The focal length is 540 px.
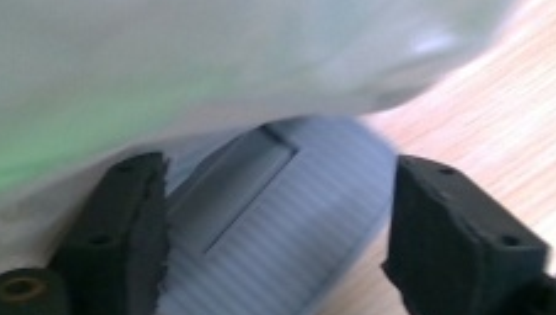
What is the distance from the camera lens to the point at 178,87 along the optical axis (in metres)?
0.134

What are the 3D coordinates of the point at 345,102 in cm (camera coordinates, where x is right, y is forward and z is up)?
(1.8, 14.5, 1.5)

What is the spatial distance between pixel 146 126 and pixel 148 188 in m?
0.042

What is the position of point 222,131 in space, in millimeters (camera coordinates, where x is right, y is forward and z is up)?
(-15, 140, 7)

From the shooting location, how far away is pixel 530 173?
14.3 cm

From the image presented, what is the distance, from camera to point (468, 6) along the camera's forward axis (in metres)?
0.160

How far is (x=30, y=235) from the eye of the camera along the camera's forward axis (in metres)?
0.124

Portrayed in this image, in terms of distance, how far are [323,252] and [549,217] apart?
5.8 centimetres

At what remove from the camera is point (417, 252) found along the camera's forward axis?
3.64 inches

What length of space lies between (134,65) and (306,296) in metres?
0.071

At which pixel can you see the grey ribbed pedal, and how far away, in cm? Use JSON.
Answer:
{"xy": [269, 247], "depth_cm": 13.1}

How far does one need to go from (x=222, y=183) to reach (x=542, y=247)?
0.246 ft

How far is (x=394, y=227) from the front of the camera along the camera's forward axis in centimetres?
10.1

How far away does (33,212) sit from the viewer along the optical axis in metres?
0.124

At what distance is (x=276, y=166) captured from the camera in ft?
0.459

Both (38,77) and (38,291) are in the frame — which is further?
(38,77)

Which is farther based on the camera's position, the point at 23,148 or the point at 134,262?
the point at 23,148

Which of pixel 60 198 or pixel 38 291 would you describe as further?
pixel 60 198
